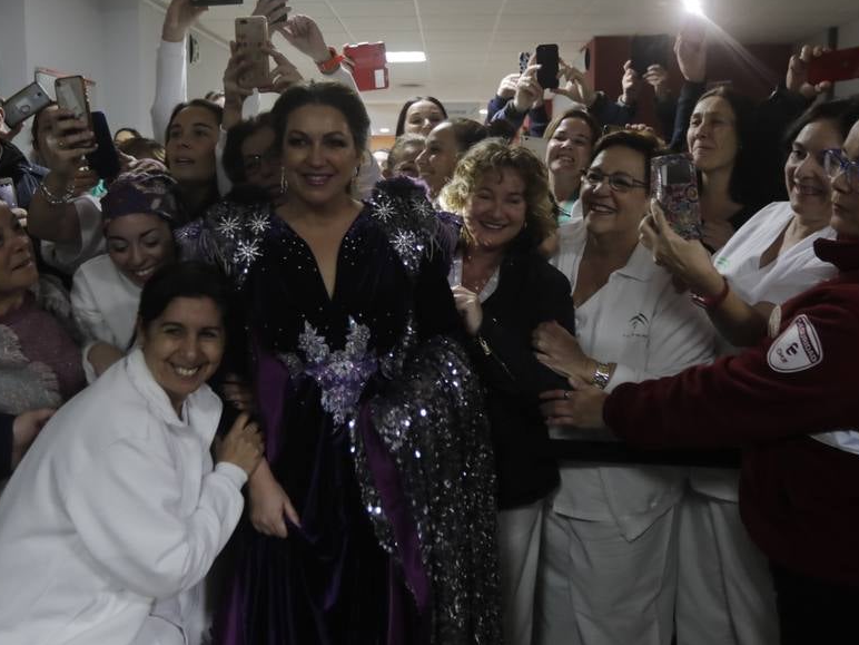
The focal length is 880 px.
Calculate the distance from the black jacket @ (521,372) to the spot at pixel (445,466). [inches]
8.5 in
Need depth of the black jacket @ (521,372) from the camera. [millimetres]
1587 mm
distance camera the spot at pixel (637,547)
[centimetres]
169.4 cm
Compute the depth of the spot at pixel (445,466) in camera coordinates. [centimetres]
152.7 cm
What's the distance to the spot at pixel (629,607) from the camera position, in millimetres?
1707 mm
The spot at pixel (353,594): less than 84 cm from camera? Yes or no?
no
